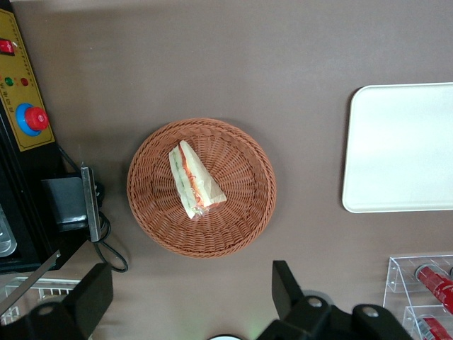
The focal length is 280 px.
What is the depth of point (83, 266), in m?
0.66
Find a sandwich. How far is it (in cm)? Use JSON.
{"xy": [192, 180], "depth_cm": 48.8}
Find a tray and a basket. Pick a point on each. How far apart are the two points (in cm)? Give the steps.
Tray: pixel (400, 149), depth ~ 55.9 cm
Basket: pixel (241, 212), depth ~ 59.6 cm
Gap across the image ~ 35.3 cm
Depth gap = 59.6 - 55.9 = 3.7 cm
Distance = sqrt(gap across the image**2 + depth gap**2) = sqrt(35.3**2 + 3.7**2) = 35.5 cm
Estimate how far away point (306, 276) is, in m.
0.66
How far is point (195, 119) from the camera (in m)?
0.50
